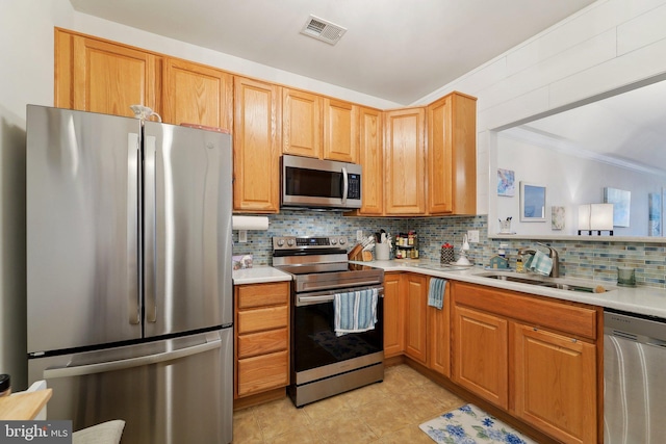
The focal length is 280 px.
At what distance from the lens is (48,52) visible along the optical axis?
1.57 metres

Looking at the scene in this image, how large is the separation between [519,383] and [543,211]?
2.73m

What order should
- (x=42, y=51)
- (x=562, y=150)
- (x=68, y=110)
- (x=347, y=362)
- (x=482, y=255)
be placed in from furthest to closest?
(x=562, y=150) > (x=482, y=255) > (x=347, y=362) > (x=42, y=51) > (x=68, y=110)

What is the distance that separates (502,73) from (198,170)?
2.48 meters

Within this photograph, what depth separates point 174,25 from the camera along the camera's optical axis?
6.75 ft

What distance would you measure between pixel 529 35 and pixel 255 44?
2.10 metres

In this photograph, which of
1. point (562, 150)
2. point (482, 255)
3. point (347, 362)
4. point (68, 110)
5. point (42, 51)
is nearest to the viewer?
point (68, 110)

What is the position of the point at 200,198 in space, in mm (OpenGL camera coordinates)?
(-714, 129, -1514)

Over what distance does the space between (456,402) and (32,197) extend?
8.86 ft

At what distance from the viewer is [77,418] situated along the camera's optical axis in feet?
4.11

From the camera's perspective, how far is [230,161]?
5.33 feet

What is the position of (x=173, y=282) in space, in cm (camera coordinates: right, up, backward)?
(-81, -31, -143)

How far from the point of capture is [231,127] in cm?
213

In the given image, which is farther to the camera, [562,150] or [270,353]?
[562,150]

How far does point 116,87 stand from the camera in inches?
70.4

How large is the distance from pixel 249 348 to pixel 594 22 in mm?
3047

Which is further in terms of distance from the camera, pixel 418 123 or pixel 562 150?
pixel 562 150

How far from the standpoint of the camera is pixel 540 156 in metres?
3.58

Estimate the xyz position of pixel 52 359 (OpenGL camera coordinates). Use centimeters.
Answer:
(-123, -60, -123)

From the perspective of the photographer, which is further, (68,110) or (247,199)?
(247,199)

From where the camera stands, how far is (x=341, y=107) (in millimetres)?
2596

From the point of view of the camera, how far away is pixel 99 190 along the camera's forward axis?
1292mm

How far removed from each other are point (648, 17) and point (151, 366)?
10.6 feet
